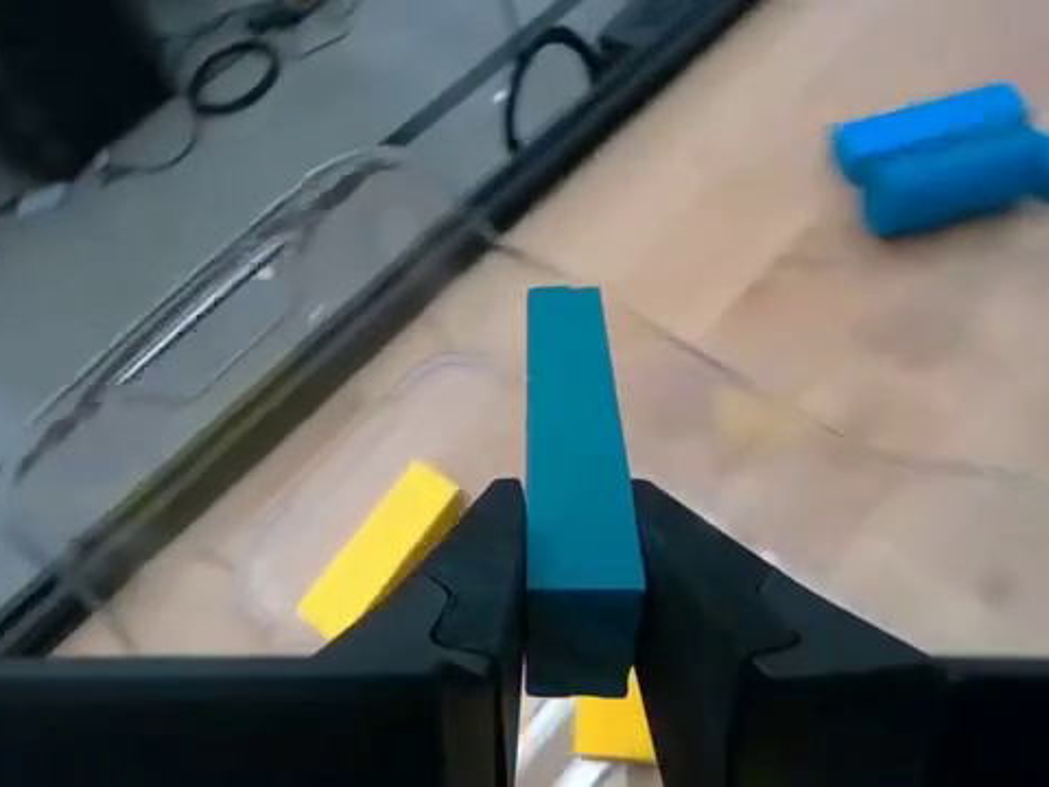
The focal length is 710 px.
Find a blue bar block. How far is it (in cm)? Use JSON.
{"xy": [571, 427], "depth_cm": 10.4}
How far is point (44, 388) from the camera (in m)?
1.607
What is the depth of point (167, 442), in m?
0.313
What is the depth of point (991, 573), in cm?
22.9
